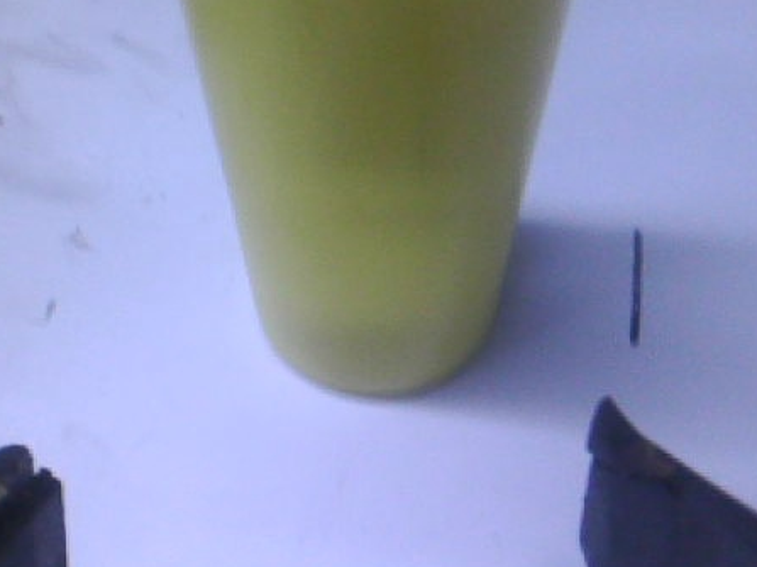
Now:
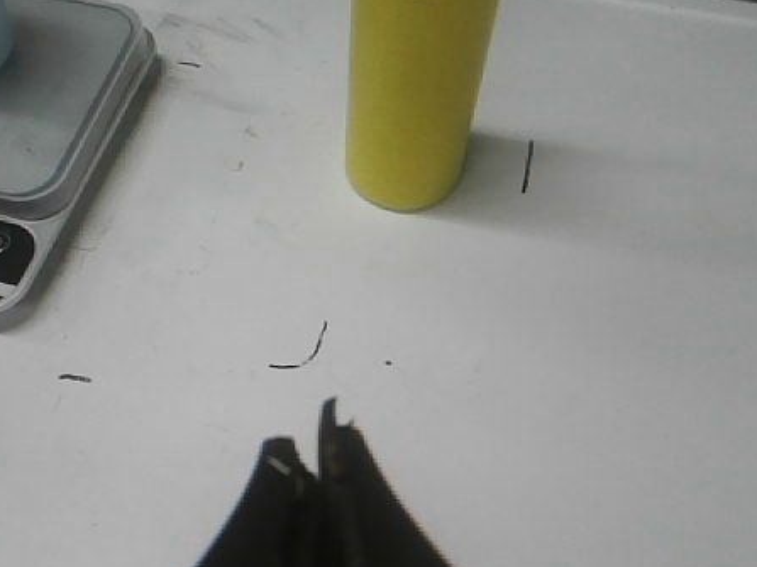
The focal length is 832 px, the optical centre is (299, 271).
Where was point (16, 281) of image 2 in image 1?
out of view
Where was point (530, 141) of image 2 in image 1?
[637, 232]
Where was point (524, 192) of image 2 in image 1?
[634, 340]
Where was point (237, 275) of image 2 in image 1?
out of view
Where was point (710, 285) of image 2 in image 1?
out of view
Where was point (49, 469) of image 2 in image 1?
out of view
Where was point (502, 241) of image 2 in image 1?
hidden
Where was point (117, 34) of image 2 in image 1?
out of view
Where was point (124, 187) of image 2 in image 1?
out of view
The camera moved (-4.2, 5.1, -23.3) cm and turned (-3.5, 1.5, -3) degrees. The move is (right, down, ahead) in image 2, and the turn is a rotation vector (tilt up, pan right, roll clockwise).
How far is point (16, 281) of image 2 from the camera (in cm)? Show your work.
Match in image 1: out of view, so can't triangulate
Estimated depth ≈ 39.8 cm
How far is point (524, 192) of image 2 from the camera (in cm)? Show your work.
Match in image 1: (634, 340)
Lens distortion: small
With the camera's turn undone = (634, 340) rotated by (3.5, -1.5, 3) degrees = (605, 305)
Parallax in y = 305 - 192 = 113 px
Pixels from centre = 305 - 271 = 34 px
Depth = (focal length · move down - pixels from centre · move ahead) / parallax = (832 · 5.1 - 34 · (-23.3)) / 113 = (4243.2 - (-792.2)) / 113 = 5035.4 / 113 = 44.6 cm
